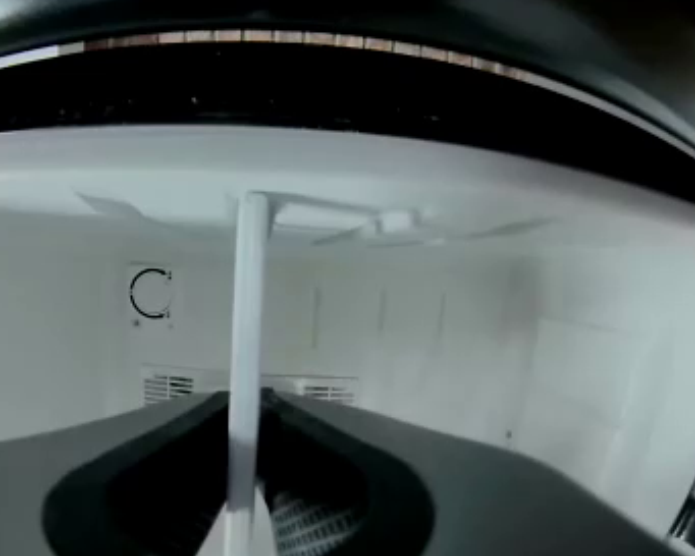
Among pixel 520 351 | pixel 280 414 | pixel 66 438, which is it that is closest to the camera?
pixel 66 438

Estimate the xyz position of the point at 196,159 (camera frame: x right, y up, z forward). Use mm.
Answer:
(-28, 23, 52)

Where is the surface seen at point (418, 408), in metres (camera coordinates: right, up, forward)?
(0.073, -0.125, 0.305)

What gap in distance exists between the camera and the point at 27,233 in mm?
177

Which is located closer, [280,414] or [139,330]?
[280,414]

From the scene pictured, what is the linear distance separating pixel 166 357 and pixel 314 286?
149 mm

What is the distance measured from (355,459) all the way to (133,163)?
8.0 cm

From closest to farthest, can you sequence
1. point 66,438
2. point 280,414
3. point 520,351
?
point 66,438 → point 280,414 → point 520,351

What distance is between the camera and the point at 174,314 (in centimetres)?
23.8

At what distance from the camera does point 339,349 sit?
282mm

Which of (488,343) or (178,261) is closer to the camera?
(178,261)

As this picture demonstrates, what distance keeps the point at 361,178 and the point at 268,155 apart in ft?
0.090

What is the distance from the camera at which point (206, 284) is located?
0.243 metres

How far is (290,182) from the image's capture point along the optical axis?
3.00 inches

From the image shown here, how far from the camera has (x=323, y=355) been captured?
0.279 meters

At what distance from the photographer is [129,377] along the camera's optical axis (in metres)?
0.230

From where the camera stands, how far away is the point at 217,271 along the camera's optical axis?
24.3cm

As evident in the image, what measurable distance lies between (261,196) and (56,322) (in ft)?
0.896

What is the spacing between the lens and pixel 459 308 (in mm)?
302

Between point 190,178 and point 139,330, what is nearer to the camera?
point 190,178

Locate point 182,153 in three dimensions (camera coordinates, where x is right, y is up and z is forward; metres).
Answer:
(-0.031, 0.024, 0.051)

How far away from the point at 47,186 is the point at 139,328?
0.212 m

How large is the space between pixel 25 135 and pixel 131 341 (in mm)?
245
